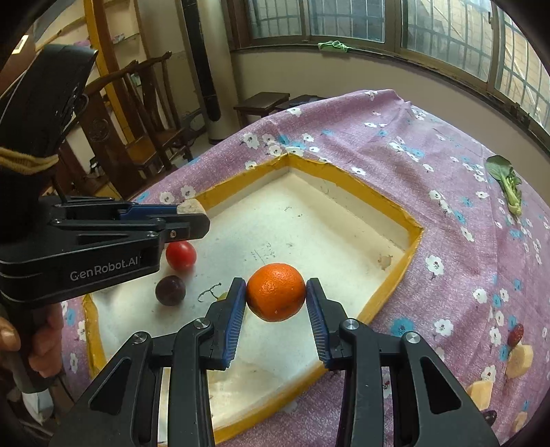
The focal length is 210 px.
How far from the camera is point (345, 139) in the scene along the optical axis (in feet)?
1.06

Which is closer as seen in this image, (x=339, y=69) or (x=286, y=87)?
(x=339, y=69)

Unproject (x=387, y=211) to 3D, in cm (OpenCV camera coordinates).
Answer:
(10.8, -1.7, 17.9)

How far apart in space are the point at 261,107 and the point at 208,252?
1.25 metres

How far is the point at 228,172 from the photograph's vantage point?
0.904ft

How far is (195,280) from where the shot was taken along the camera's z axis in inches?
7.50

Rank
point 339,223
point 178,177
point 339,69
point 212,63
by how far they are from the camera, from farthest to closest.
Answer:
1. point 212,63
2. point 339,69
3. point 178,177
4. point 339,223

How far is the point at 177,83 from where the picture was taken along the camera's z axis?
1356mm

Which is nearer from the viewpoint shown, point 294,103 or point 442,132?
point 442,132

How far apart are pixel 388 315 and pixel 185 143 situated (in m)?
1.36

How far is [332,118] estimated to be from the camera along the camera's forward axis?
0.35 meters

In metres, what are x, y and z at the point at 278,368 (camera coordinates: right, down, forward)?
(0.004, 0.106, 0.136)

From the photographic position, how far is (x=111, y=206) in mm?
125

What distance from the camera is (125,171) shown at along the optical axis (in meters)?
0.67

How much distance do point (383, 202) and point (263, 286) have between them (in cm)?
13.9

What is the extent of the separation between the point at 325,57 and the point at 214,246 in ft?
4.67

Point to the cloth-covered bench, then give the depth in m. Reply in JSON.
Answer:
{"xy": [430, 144], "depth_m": 0.310}

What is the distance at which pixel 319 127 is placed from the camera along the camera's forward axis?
342 millimetres

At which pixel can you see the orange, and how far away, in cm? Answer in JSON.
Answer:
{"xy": [276, 292], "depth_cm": 10.9}

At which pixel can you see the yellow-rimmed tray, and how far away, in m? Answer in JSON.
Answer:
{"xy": [395, 272], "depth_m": 0.144}
